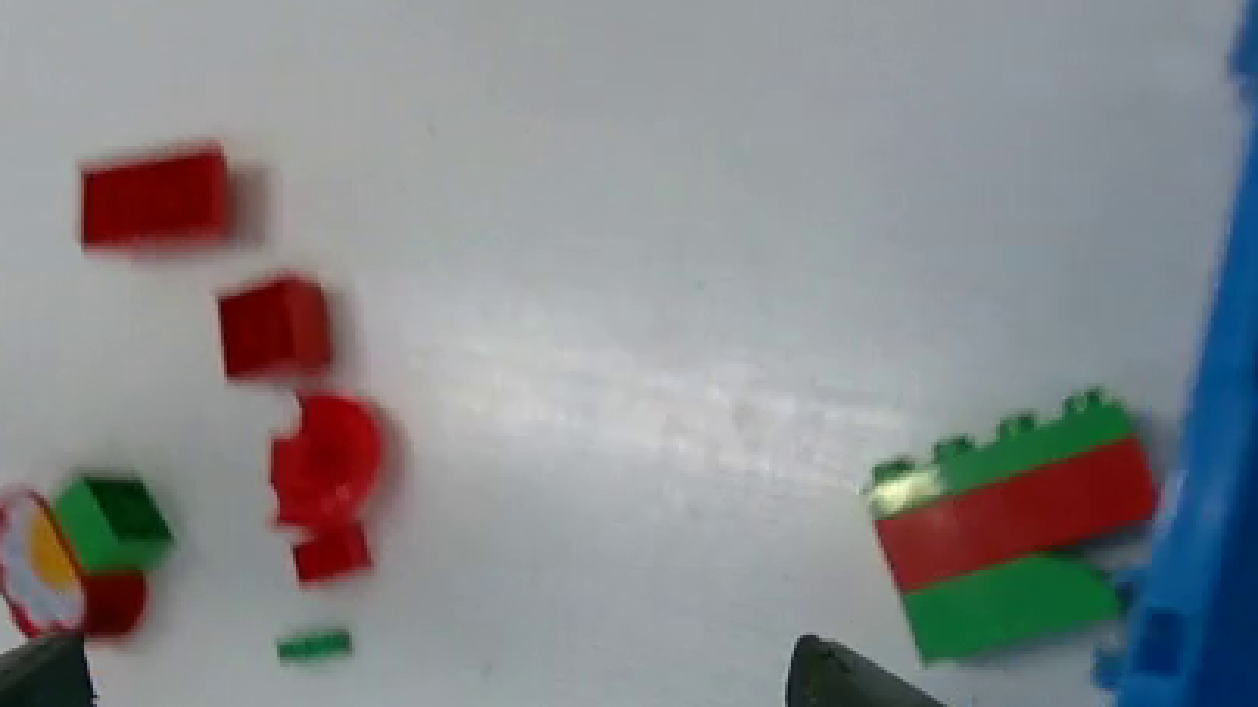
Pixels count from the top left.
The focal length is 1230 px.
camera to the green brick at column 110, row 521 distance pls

The depth is 432 millimeters.

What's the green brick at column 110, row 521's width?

Close to 35 millimeters.

